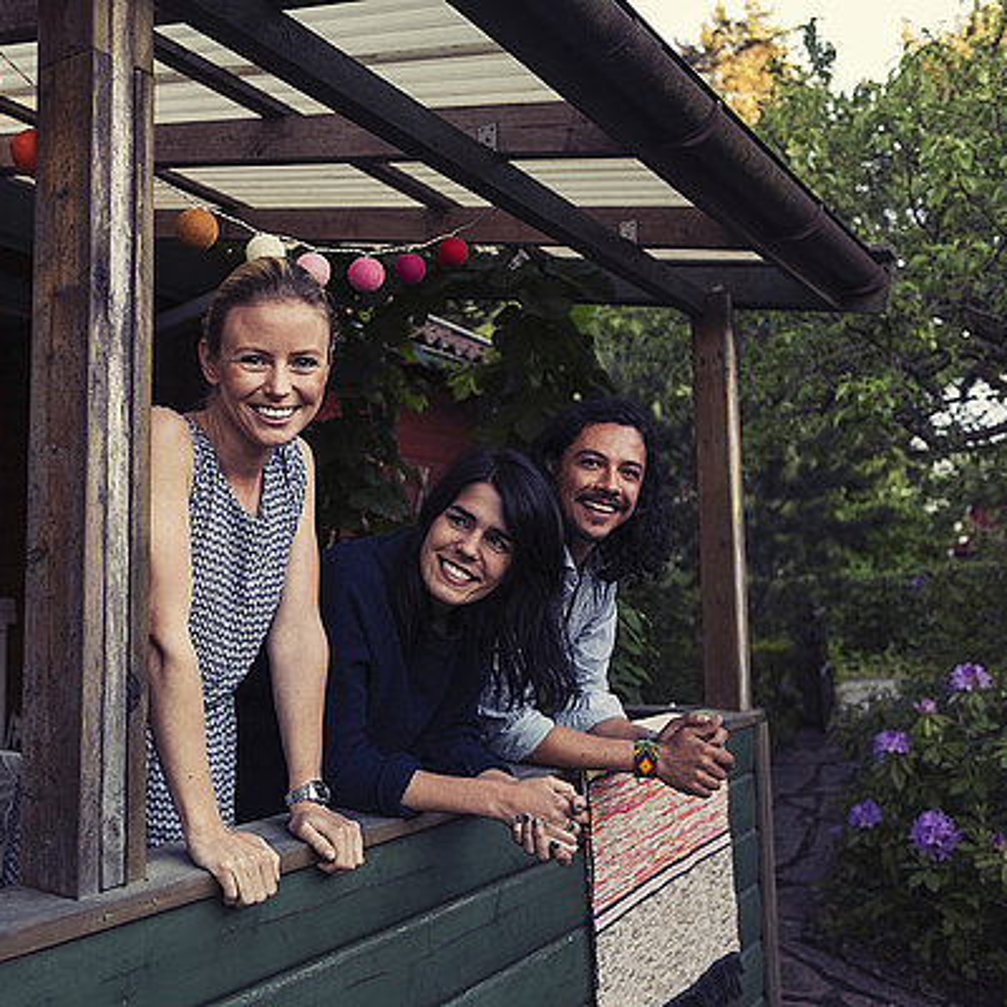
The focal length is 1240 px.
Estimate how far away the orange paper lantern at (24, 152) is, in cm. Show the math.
Endpoints: (27, 128), (27, 176)
Real size: about 10.3 cm
Size in the image = 176 - 128 = 48 px
Distance from the camera = focal length * real size / size in the image = 1240 * 10.3 / 48 = 266.1 cm
